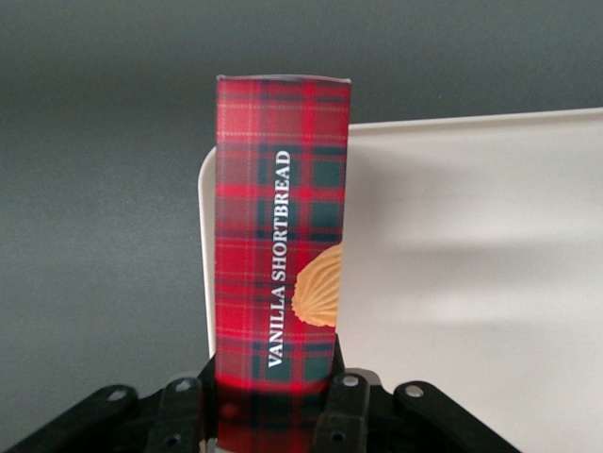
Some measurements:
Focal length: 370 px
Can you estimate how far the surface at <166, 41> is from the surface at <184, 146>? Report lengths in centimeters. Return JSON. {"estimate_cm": 7.3}
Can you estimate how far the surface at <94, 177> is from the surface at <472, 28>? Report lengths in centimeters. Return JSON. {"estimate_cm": 27.3}
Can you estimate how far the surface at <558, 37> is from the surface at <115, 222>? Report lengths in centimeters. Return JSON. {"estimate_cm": 31.8}
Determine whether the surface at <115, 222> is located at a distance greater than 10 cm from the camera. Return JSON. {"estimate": true}
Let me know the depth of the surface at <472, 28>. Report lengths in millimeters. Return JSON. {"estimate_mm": 238}
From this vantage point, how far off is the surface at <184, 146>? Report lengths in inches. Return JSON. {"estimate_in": 9.8}
